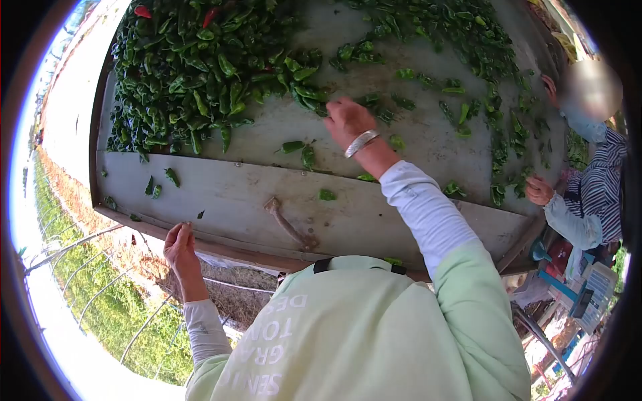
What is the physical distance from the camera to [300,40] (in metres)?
0.346

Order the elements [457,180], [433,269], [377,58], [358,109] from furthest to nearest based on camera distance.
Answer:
[457,180] → [377,58] → [358,109] → [433,269]

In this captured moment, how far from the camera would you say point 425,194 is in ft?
0.849

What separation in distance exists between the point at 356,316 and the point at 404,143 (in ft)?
1.173

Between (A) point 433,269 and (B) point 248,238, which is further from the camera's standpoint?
(B) point 248,238

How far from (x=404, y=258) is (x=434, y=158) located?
0.834 ft

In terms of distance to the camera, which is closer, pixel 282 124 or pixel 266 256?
pixel 282 124

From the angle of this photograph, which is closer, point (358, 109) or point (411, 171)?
point (411, 171)

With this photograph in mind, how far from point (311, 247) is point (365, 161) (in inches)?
10.04

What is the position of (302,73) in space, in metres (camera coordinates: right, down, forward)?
(-0.041, -0.252, 0.346)

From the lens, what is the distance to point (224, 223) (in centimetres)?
45.3

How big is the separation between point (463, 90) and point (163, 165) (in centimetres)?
78.3

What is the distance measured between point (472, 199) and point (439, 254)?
0.338 meters

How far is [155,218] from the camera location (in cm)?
45.8

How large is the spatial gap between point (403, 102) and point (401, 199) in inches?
9.31

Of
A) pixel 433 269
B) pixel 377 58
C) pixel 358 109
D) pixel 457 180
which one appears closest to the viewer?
pixel 433 269

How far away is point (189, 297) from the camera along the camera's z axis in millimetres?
297

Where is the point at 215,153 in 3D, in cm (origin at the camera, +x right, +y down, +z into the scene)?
(-24.7, -11.1, 41.9)

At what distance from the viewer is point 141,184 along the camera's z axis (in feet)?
1.387

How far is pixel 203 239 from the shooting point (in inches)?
18.18

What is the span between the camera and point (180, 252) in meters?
0.312

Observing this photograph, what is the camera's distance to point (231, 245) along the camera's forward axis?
47.2cm

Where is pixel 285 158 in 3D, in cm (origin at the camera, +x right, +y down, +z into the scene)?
(-7.9, -9.2, 42.5)
